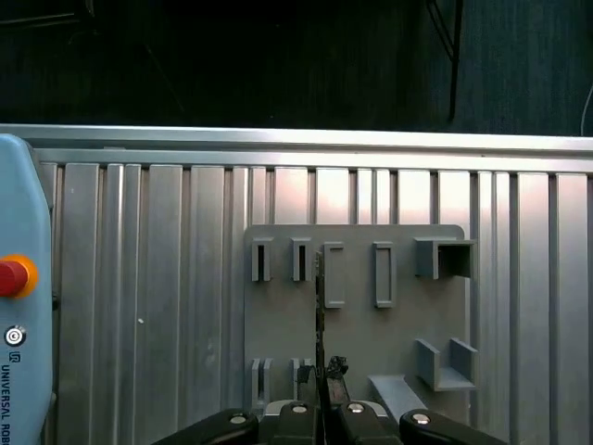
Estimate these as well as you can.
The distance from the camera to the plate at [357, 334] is 0.34 m.
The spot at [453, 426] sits 0.10 m from the camera.
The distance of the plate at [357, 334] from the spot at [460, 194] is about 0.17 m.
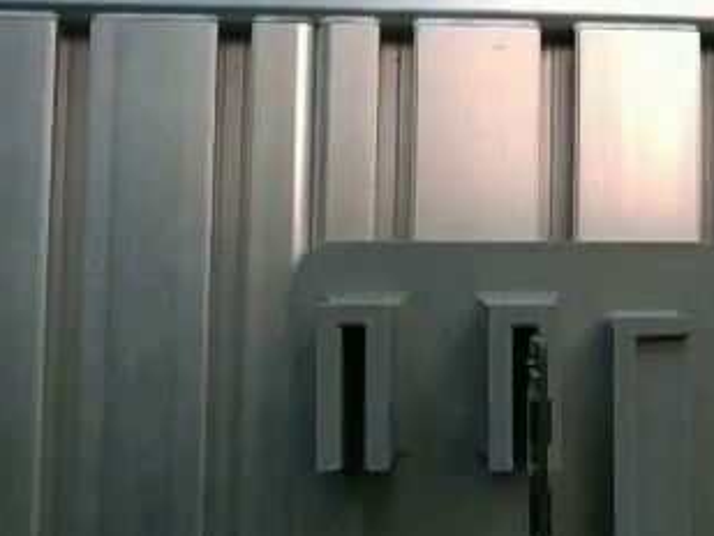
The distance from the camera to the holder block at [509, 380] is 0.20 m.
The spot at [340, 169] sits 0.23 m from the camera.
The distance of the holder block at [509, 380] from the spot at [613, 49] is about 0.09 m.
